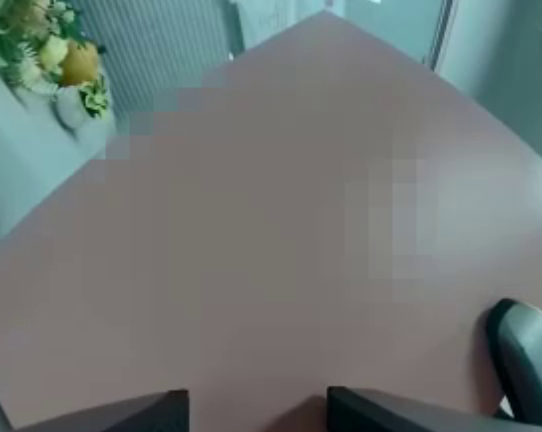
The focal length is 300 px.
nearer the camera? the point at [485, 12] or the point at [96, 285]
Options: the point at [485, 12] | the point at [96, 285]
Answer:
the point at [96, 285]
Could you work out the distance between the point at [283, 267] and the point at [144, 223]?
Options: 1.2 inches | 2.2 inches
Answer:
2.2 inches
How far into the scene is the point at [118, 32], counting from the camera?
Options: 65.9 inches | 36.5 inches | 215.4 inches | 119.1 inches
Answer:
36.5 inches
What's the distance from my viewpoint to the point at [160, 355]?
Options: 1.1 inches | 3.7 inches | 0.6 inches | 2.1 inches
Answer:
3.7 inches
The point at [144, 223] — depth?
Options: 33.4 inches | 16.9 inches | 8.6 inches | 4.3 inches
Answer:
4.3 inches
What's the z-distance of the point at [236, 172] from the camera?
Options: 2.3 inches | 4.7 inches | 3.3 inches
Answer:
4.7 inches
